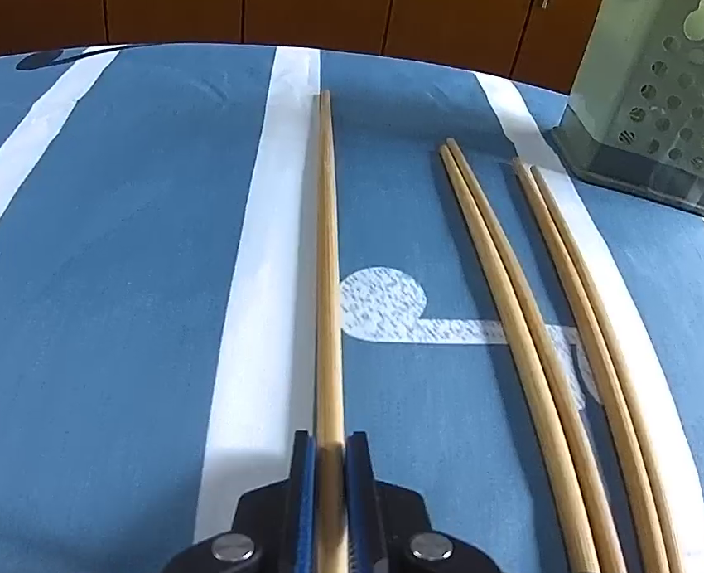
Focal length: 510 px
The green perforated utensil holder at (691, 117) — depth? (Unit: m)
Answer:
I'd say 0.214 m.
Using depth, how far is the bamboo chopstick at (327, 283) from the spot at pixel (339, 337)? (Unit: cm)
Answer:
About 2.1 cm, straight-line.
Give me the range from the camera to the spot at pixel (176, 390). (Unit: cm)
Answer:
Depth: 13.2 cm.
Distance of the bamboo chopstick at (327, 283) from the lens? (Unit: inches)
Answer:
The camera is 6.4 in from the bamboo chopstick at (327, 283).
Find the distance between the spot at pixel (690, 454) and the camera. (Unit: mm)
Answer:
About 142 mm.
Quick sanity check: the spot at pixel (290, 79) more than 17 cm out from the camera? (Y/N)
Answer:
Y
